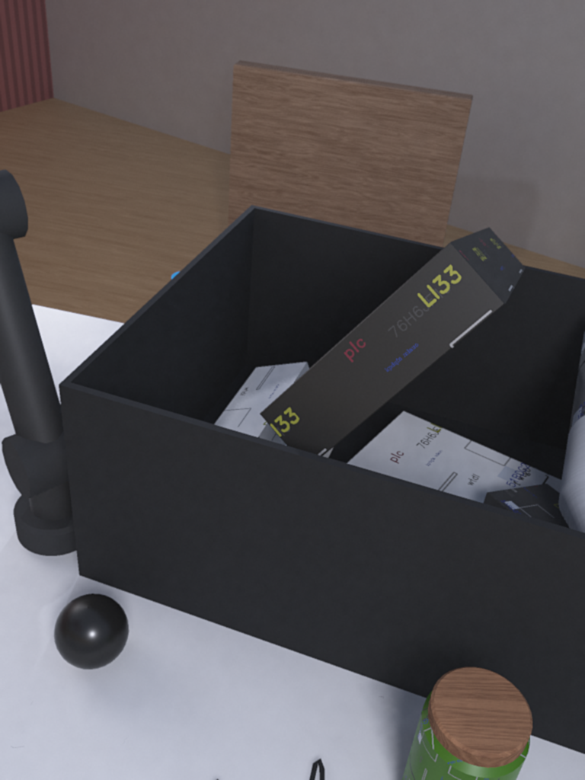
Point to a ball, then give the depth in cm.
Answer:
(91, 631), 65.6 cm

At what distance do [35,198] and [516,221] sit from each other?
208.5cm

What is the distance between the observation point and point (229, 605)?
0.717 meters

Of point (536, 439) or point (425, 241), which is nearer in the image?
point (536, 439)

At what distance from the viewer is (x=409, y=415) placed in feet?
2.993

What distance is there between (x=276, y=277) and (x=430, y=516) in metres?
0.477

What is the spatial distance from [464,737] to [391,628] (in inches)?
5.56

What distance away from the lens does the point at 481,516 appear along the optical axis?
0.568 m

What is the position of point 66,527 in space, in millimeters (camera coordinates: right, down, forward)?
(-212, 129, 771)

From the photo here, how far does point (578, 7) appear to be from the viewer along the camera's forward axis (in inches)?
118.60

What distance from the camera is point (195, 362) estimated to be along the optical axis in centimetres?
89.6

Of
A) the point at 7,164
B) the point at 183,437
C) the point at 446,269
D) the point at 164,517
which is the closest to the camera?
the point at 446,269

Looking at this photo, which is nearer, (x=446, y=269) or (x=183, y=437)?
(x=446, y=269)

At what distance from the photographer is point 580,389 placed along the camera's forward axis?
765 mm

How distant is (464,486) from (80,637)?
0.389 m

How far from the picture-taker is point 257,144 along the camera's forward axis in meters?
2.612

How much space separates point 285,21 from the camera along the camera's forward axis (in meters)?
3.696

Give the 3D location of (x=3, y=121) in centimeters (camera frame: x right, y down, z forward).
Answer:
(-153.0, -142.1, 434.5)
